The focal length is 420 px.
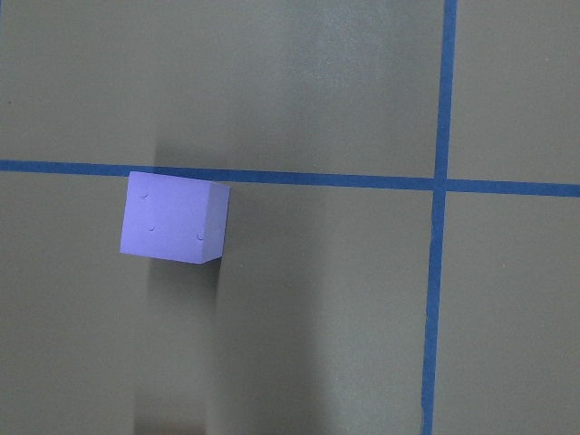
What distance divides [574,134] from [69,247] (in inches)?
17.14

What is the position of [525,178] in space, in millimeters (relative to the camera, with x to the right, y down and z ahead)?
(190, -30, 337)

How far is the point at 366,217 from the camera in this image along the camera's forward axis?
348 mm

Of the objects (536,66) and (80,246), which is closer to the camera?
(536,66)

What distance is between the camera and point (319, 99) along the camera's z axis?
353 mm

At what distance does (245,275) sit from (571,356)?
0.271 m

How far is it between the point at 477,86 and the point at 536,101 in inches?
1.89

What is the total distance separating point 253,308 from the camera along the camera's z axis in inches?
13.99

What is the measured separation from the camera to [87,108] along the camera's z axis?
1.216 ft

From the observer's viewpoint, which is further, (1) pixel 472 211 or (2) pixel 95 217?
(2) pixel 95 217

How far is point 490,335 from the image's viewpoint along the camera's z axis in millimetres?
338

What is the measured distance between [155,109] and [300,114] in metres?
0.127

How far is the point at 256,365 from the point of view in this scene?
1.163 ft

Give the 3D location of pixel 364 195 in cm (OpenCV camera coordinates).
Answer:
(6.2, -1.7, 34.8)

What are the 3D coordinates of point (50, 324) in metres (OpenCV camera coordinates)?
(-0.214, 0.097, 0.371)

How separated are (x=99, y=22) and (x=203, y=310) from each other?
10.68 inches

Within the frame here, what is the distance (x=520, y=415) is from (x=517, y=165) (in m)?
0.202

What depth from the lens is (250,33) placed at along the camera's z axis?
1.176 ft

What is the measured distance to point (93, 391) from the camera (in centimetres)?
36.7

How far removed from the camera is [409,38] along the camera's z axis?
34.7 cm

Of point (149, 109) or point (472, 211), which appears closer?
point (472, 211)
